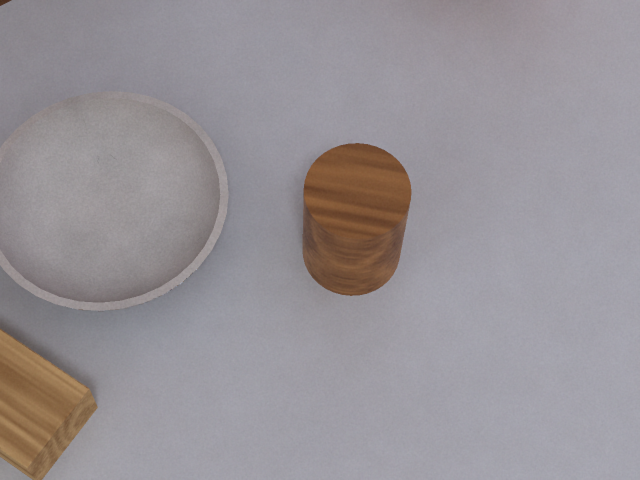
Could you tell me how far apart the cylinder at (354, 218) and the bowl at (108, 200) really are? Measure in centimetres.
Around 10.4 centimeters
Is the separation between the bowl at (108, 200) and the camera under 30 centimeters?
No
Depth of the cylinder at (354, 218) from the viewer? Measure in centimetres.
Around 42.0 centimeters
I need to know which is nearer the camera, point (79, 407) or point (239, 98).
Point (79, 407)
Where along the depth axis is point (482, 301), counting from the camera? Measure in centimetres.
Around 46.1 centimeters
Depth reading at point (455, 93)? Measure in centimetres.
Around 49.9 centimeters
